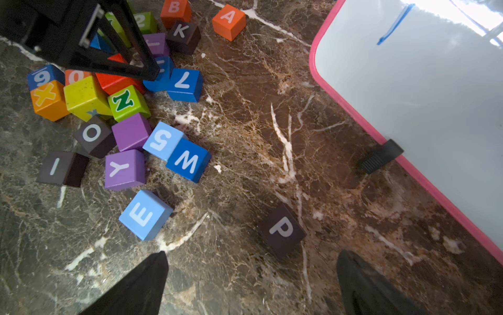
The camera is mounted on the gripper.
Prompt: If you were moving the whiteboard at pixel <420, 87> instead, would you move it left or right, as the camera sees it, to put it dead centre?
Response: left

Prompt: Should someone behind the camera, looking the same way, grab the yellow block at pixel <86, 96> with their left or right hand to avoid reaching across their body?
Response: left

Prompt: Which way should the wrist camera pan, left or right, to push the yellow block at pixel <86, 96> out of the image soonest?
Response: right

